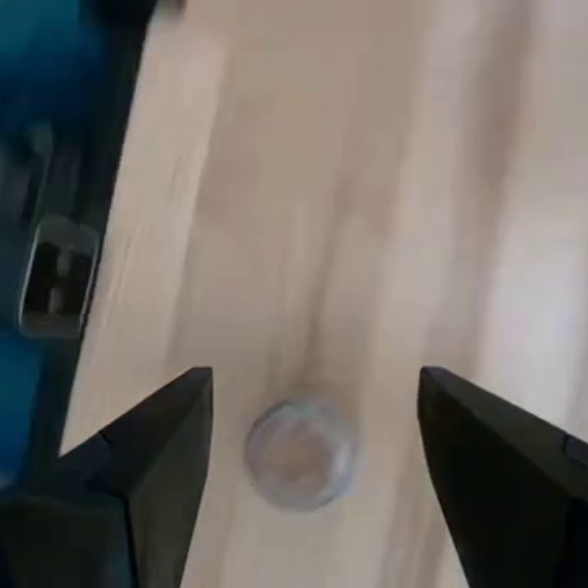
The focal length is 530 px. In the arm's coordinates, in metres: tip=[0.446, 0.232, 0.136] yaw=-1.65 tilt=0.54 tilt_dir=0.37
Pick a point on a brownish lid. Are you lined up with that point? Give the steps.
Brownish lid: at (301, 453)
Spot straight below the gripper: (363, 372)
Gap right in the picture: about -0.017 m
Gap up in the picture: about -0.026 m
Picture right, in the arm's axes = (cos(yaw), sin(yaw)) = (cos(-1.65), sin(-1.65)) = (-0.079, -0.997)
Picture up, in the arm's axes = (-sin(yaw), cos(yaw)) = (0.997, -0.079)
Move = gap right * picture right + gap up * picture up = -0.017 * (-0.079, -0.997) + (-0.026) * (0.997, -0.079) = (-0.025, 0.019) m
Goal = tip + move = (0.446, 0.232) + (-0.025, 0.019) = (0.421, 0.251) m
Length of the move = sqrt((-0.025)^2 + 0.019^2) = 0.031 m
Lined up (within 0.02 m)? 0.031 >= 0.02, so no
